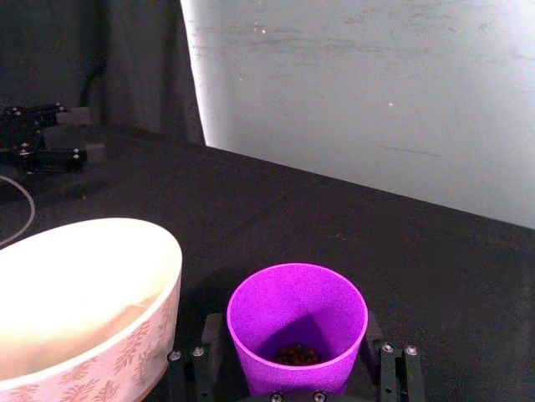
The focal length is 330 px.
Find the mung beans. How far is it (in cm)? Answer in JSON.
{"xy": [297, 354], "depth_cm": 17.0}
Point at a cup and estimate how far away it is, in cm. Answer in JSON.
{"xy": [297, 322], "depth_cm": 17.0}
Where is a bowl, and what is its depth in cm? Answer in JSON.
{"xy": [91, 285], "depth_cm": 25.1}
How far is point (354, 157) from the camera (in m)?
0.77
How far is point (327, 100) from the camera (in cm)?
75.2
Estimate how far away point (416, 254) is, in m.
0.32
